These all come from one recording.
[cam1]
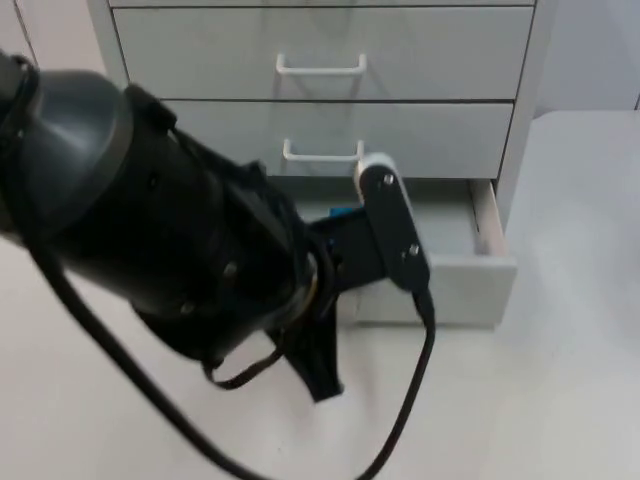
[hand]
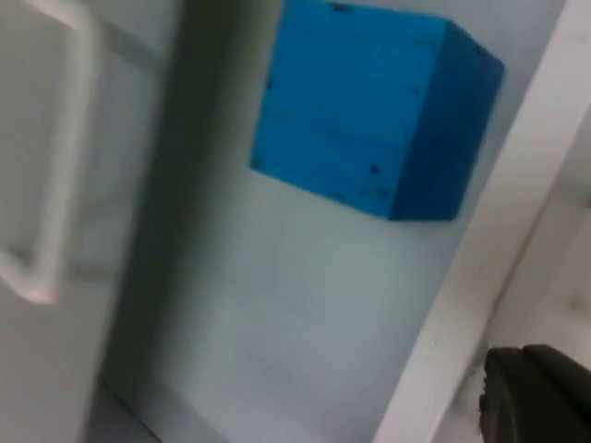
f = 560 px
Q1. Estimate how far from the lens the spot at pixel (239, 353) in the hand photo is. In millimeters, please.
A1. roughly 272 mm

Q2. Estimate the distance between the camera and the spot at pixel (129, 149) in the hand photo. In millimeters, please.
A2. roughly 170 mm

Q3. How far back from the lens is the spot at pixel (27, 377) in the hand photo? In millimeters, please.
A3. roughly 174 mm

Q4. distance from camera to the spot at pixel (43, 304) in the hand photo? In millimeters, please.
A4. roughly 168 mm

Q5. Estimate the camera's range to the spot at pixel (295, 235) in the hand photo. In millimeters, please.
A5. roughly 253 mm

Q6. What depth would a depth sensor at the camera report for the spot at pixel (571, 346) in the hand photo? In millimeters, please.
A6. roughly 180 mm

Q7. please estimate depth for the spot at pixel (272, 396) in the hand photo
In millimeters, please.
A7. roughly 272 mm

